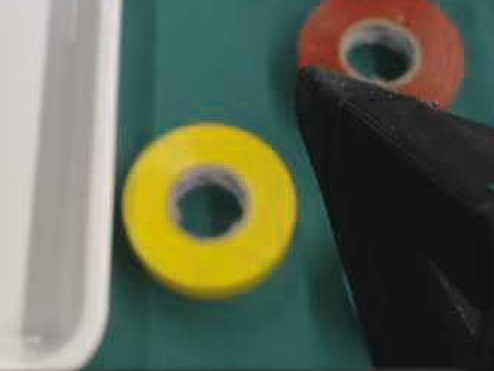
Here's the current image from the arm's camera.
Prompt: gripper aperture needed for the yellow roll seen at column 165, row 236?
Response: 7.4 centimetres

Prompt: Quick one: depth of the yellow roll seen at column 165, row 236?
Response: I'd estimate 40.5 centimetres.

